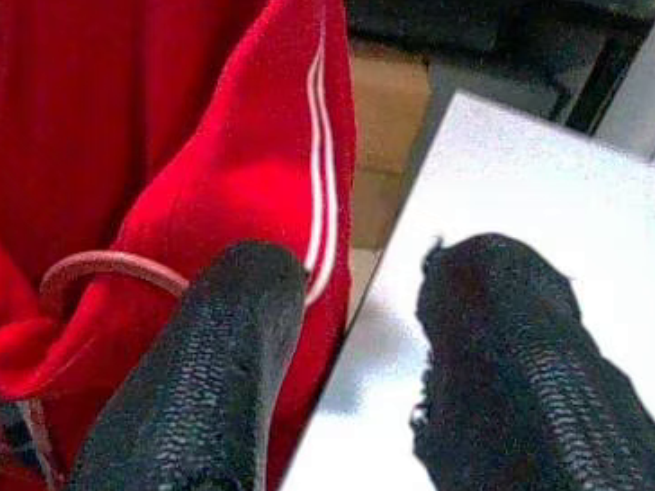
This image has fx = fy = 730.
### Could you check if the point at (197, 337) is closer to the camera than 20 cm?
Yes

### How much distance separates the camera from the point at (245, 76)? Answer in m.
0.191 m.

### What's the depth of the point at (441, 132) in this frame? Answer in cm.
The point at (441, 132) sits about 53.6 cm away.

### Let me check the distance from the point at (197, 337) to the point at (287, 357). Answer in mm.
My estimate is 23 mm.

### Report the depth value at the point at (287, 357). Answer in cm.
I'd say 9.4 cm.

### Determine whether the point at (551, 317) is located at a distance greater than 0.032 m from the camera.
Yes

